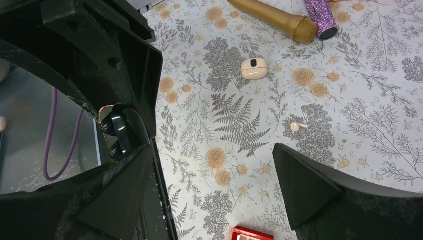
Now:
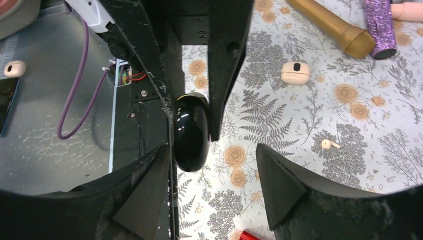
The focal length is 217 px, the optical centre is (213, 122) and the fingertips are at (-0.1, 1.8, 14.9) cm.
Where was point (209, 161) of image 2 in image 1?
[193, 168]
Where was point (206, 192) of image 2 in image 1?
[196, 198]
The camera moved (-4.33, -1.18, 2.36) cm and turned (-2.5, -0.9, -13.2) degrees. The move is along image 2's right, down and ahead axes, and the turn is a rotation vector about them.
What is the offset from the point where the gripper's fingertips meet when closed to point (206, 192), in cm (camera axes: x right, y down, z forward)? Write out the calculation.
In image 1: (196, 198)
Lens distortion: small
Without the rotation = (196, 198) rotated by (2.5, 0.9, 13.2) degrees = (184, 182)
Disparity in x = 184 - 206 = -22 px
Pixels from centre = 184 - 213 = -29 px
Depth = (focal length · move right - pixels from centre · move ahead) / disparity = (217 · (-4.33) - (-29) · 2.36) / (-22) = (-939.61 - (-68.44)) / (-22) = -871.17 / (-22) = 39.6 cm
Right of the camera = (x - centre x) · depth / focal length = (206 - 213) · 39.6 / 217 = -1.3 cm
Down from the camera = (y - centre y) · depth / focal length = (192 - 122) · 39.6 / 217 = 12.8 cm
Offset = (right, down, depth) - fingertips = (-1.3, 12.8, 39.6) - (-0.1, 1.8, 14.9) = (-1.2, 11.0, 24.7) cm
Between the fingers? no
